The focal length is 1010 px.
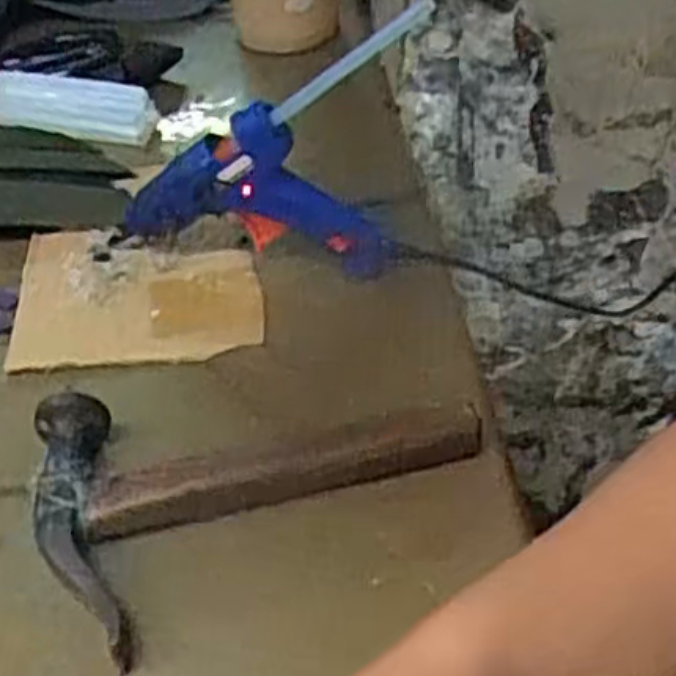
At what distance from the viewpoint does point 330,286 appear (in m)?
0.52

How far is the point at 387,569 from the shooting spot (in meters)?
0.40

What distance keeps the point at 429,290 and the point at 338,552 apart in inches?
6.63

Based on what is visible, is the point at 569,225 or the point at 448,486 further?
the point at 569,225

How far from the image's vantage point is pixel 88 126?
2.103 feet

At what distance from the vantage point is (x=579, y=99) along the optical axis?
1.863ft

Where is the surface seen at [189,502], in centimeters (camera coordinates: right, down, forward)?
(-6.1, 6.8, 41.6)

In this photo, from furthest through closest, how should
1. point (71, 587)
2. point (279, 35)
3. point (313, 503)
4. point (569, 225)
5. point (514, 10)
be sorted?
point (279, 35)
point (569, 225)
point (514, 10)
point (313, 503)
point (71, 587)

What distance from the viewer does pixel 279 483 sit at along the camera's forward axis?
0.42 metres

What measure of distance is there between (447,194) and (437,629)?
43.5 cm

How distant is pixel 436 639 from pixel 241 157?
0.29 meters

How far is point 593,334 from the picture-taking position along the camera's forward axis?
27.44 inches

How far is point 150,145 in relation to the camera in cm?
64.3

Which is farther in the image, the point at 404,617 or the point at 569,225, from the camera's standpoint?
the point at 569,225

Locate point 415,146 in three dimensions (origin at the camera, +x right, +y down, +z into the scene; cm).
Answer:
(5.2, -12.7, 67.3)

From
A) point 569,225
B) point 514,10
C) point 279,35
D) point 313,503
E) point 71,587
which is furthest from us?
point 279,35

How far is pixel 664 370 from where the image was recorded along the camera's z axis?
725mm

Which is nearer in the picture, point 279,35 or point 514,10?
point 514,10

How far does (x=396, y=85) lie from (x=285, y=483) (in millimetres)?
315

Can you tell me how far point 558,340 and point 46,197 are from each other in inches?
13.87

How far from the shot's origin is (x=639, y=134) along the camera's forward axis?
58.9 cm

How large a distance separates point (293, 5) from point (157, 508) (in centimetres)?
43.4

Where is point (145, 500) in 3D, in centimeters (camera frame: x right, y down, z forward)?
(-7.8, 6.6, 40.8)
